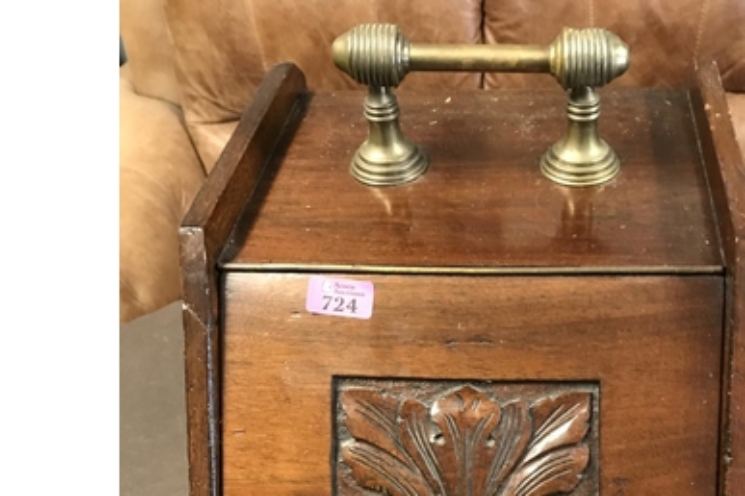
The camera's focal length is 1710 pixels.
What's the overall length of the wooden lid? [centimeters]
27.2
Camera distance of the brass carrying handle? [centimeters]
98.6
